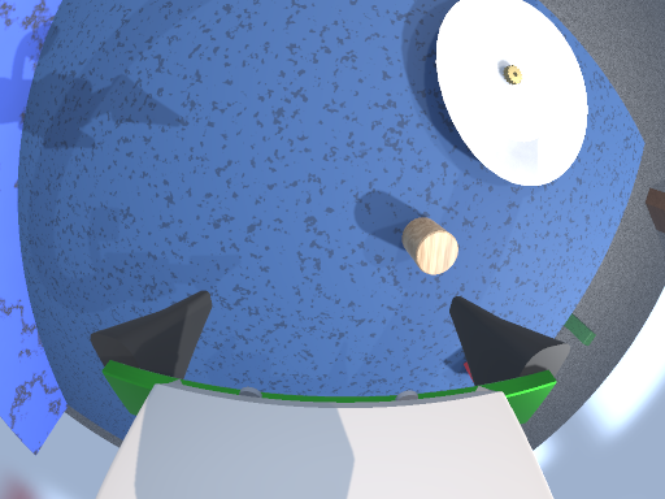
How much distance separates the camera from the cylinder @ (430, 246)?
The distance from the camera to the cylinder @ (430, 246) is 22.2 centimeters.
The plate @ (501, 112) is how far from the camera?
The depth of the plate @ (501, 112) is 21.7 centimeters.
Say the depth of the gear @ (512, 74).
The depth of the gear @ (512, 74) is 19.3 centimeters.
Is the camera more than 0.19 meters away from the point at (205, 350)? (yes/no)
Yes.
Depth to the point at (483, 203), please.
Along the camera's viewing axis, the point at (483, 203) is 25.7 centimeters out.
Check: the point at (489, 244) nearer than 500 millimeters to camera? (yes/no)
Yes.
